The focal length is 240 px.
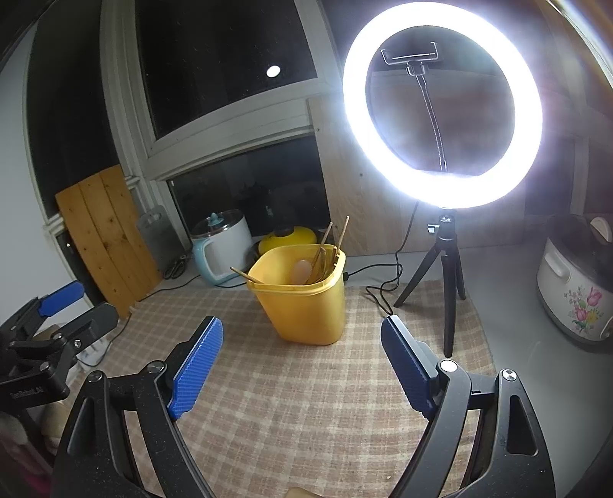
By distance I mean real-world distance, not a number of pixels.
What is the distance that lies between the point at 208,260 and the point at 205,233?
0.234 ft

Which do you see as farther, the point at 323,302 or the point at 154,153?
the point at 154,153

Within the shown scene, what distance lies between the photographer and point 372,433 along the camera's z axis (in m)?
0.231

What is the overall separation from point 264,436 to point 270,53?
809mm

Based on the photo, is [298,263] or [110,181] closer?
[298,263]

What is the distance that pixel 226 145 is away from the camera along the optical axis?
587 millimetres

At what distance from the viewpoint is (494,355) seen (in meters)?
0.254

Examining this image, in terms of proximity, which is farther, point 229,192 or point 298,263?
point 229,192

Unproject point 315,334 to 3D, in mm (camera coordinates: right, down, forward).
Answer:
(21, 130, 368)

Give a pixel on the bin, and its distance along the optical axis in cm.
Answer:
(307, 303), 32.5 cm

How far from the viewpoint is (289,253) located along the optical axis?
1.374ft

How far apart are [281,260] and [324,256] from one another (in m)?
0.082

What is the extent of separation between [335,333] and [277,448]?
209mm

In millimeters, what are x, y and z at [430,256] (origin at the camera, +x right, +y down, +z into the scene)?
(191, 3, 319)

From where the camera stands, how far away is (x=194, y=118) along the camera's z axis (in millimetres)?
584

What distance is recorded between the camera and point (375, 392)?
28.4 cm

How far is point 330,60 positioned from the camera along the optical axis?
16.58 inches

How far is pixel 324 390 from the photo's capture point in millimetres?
309
